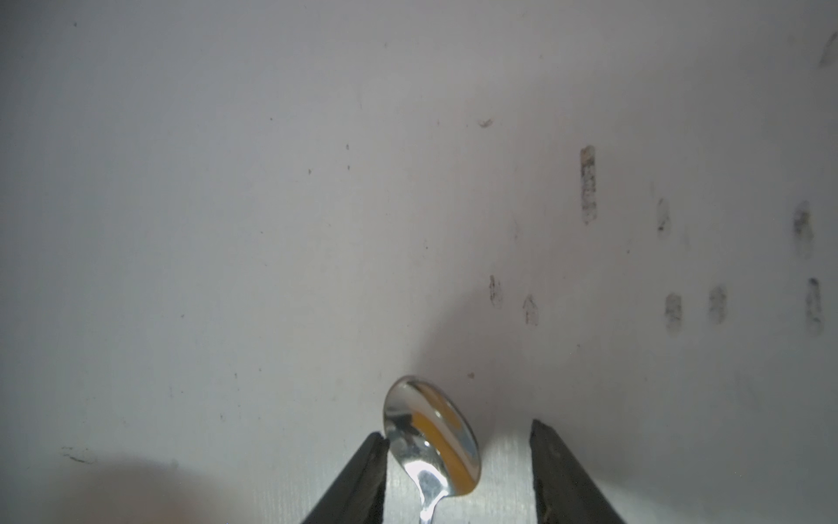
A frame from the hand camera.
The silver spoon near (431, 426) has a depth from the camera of ten centimetres.
